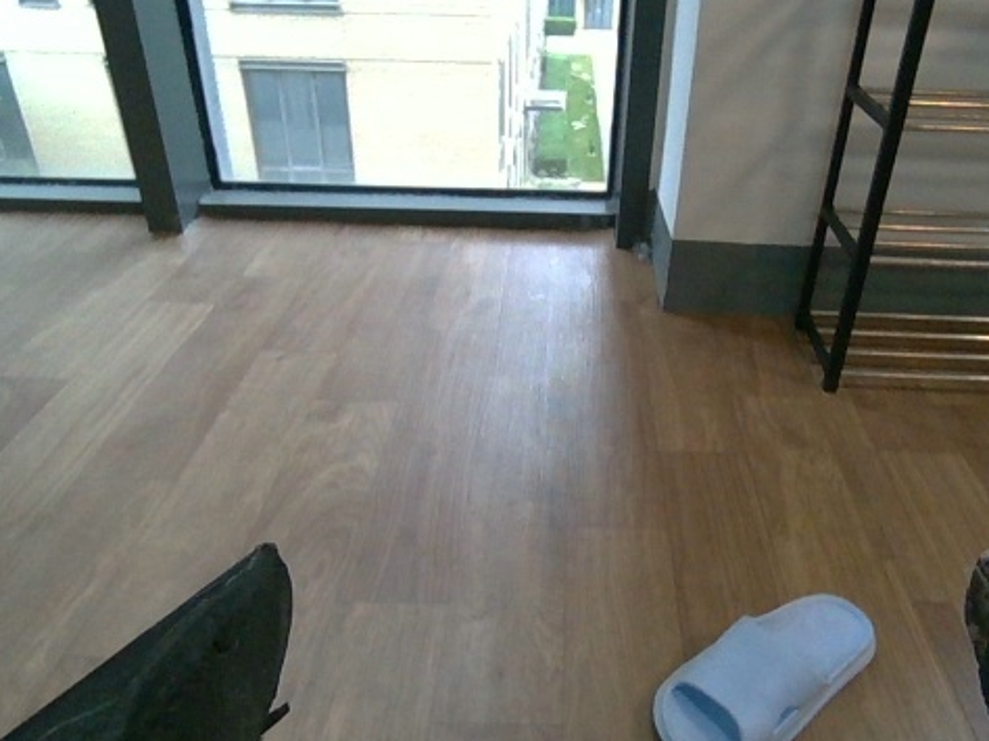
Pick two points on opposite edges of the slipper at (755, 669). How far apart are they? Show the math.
True span ≈ 8.8 cm
Endpoints: (726, 633), (802, 727)
Apparent span = √((802 − 726)² + (727 − 633)²) = 121 px
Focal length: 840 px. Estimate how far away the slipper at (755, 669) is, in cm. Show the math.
Distance from the camera = focal length × true span ÷ apparent span = 840 × 8.8 ÷ 121 = 61.1 cm
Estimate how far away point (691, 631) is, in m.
0.734
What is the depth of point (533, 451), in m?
0.957
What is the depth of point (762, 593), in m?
0.771
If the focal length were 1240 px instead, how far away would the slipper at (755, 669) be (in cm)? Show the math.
Distance from the camera = focal length × true span ÷ apparent span = 1240 × 8.8 ÷ 121 = 90.2 cm
